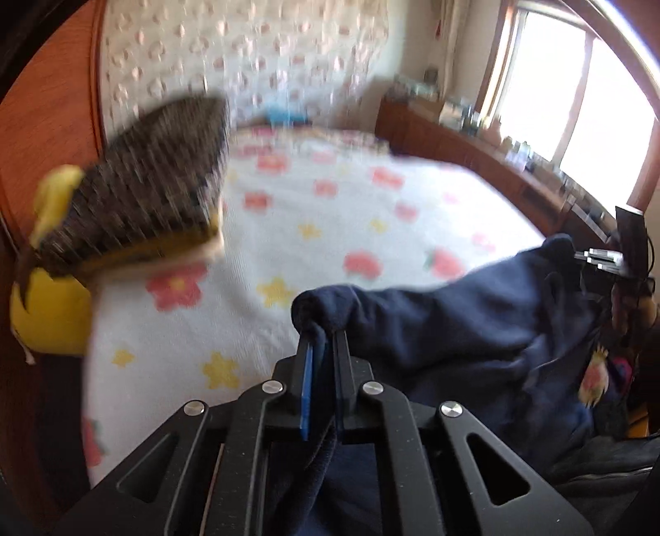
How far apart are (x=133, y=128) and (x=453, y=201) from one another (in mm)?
491

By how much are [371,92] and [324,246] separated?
7.122 feet

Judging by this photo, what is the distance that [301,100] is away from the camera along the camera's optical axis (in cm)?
163.6

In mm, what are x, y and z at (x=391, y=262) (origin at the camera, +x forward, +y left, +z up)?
(228, -62, 14)

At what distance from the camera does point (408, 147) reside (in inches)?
67.18

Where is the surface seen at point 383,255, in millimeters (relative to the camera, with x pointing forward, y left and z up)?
(233, -55, 20)

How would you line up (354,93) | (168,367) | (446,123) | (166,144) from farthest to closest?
(354,93) → (446,123) → (166,144) → (168,367)

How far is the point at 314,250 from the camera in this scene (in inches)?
8.73

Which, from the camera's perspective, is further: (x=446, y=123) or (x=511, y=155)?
(x=446, y=123)

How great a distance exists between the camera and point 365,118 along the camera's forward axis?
1.886 meters

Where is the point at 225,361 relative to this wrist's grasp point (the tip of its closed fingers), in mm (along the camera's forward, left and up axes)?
(14, 61, -17)

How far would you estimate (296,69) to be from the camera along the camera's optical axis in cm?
143.5

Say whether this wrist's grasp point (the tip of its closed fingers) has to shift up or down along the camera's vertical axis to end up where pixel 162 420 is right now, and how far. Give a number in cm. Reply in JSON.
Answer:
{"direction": "down", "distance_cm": 4.8}

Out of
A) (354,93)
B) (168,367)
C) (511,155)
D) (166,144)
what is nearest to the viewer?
(168,367)

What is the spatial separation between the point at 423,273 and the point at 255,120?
195.9 centimetres

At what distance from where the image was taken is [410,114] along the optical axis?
5.172 ft

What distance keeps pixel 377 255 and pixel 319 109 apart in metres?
1.999

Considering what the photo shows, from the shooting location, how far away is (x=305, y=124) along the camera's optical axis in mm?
1655

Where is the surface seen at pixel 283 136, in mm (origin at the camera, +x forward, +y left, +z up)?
(1176, 208, 732)

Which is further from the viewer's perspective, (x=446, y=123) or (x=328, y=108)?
(x=328, y=108)

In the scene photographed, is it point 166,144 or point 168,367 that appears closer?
point 168,367

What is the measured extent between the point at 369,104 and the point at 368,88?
147 mm

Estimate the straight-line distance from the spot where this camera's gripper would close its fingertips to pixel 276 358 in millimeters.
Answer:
39

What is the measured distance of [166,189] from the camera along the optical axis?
0.149 m

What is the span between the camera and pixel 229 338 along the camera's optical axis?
0.510 ft

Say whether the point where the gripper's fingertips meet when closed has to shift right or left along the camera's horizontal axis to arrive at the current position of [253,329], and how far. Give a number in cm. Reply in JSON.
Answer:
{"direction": "left", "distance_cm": 4.6}

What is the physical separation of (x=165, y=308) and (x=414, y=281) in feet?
0.670
